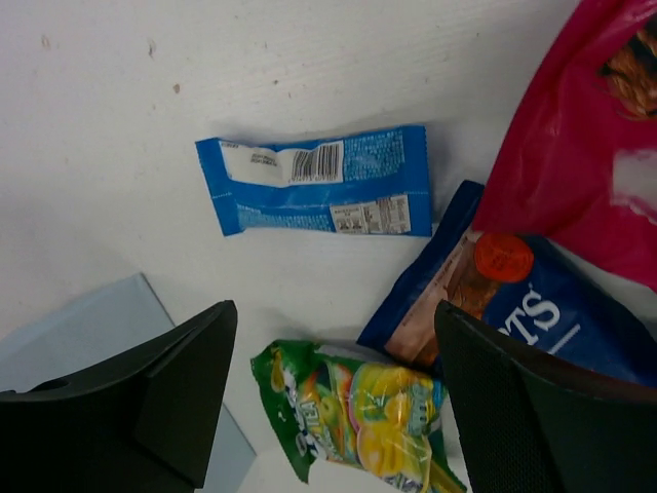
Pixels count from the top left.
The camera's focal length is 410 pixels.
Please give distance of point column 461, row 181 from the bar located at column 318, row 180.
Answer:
7.8 cm
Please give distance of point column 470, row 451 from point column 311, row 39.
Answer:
20.8 cm
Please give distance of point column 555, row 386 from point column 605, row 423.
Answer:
1.6 cm
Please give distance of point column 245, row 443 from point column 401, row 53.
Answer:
35.9 cm
